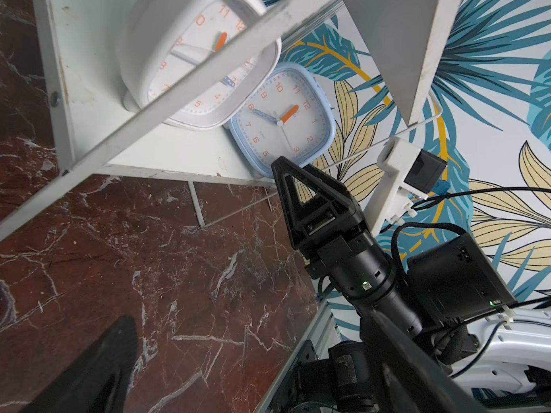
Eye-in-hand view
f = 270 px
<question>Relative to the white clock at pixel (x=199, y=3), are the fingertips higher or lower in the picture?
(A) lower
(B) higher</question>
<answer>A</answer>
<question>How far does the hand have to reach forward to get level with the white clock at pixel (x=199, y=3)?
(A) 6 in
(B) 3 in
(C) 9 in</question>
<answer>B</answer>
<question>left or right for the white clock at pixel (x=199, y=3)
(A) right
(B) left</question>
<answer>B</answer>
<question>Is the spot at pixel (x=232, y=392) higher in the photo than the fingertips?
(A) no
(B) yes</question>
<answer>A</answer>
